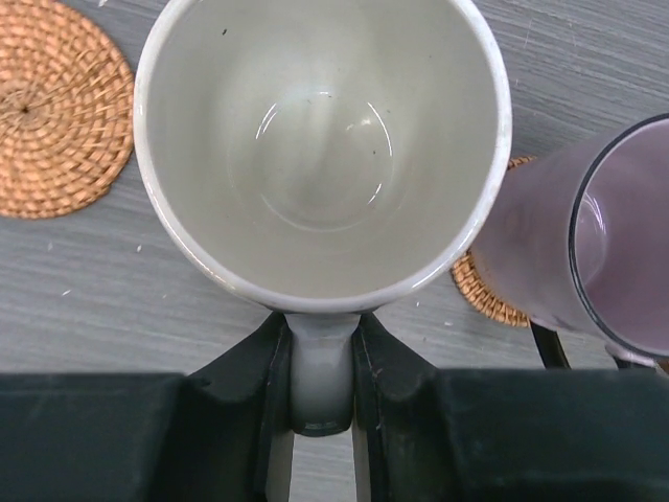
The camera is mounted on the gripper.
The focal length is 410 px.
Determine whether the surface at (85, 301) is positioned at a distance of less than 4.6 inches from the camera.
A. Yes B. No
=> B
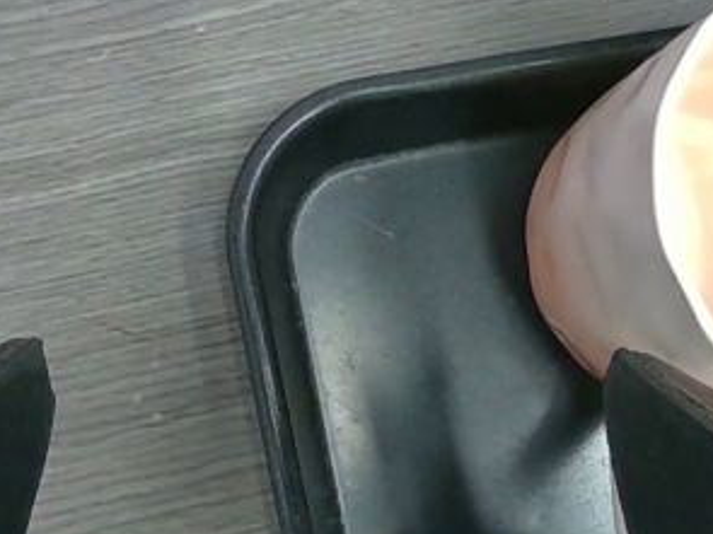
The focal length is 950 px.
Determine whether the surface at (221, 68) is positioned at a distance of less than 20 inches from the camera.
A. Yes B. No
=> A
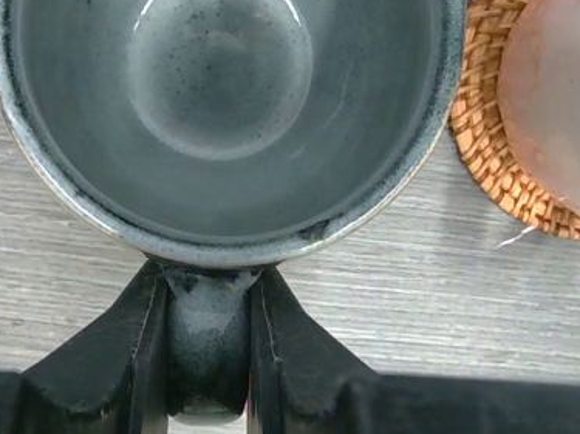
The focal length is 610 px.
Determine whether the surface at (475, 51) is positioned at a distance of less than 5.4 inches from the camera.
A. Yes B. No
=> B
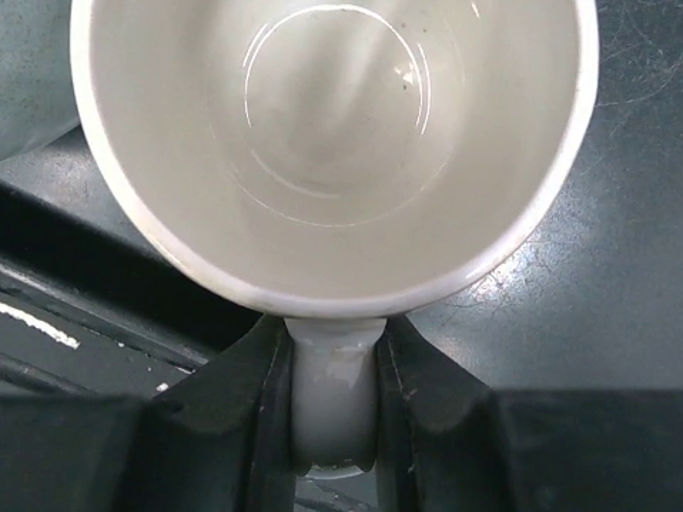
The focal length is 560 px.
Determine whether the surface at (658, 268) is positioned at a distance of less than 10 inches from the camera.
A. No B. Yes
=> B
